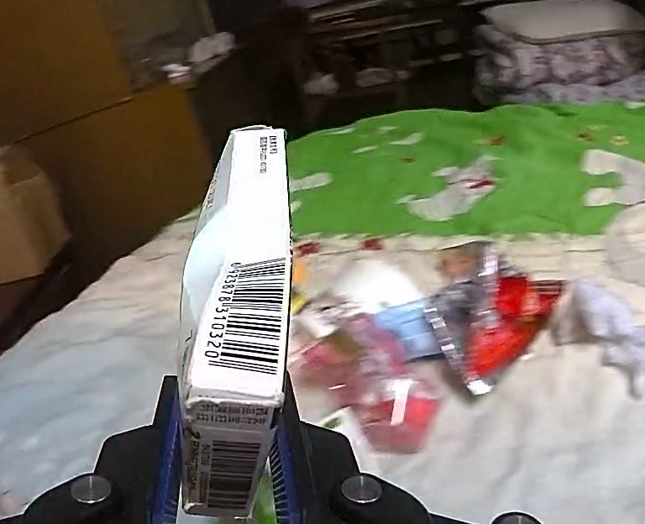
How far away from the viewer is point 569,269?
41.3 cm

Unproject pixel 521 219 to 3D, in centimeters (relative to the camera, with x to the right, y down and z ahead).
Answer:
(20.6, -4.2, 50.2)

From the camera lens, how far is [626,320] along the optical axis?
0.306 meters

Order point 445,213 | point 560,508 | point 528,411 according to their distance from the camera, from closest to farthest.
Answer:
point 560,508
point 528,411
point 445,213

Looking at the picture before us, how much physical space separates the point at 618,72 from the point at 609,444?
1935mm

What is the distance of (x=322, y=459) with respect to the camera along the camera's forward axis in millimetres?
87

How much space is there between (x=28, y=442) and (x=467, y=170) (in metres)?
0.578

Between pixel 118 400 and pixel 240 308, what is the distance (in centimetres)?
34.3

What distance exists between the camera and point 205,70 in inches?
46.03

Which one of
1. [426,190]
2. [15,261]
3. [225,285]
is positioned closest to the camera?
[225,285]

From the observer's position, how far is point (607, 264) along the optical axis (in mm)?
407

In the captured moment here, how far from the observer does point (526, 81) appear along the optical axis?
5.706 feet

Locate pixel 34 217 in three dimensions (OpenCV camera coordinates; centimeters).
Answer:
(-60.8, -9.7, 97.3)

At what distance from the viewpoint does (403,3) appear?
2.316 m

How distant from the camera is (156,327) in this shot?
48.2 cm

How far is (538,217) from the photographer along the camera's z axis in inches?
19.74

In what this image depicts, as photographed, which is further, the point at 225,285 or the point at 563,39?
the point at 563,39

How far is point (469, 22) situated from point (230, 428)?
108.56 inches

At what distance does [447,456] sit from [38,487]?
0.294 m

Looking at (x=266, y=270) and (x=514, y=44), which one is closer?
(x=266, y=270)

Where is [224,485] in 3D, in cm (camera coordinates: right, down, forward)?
(-2.1, 5.0, 10.7)

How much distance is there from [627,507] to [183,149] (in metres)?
1.064

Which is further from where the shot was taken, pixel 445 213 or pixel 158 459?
pixel 445 213
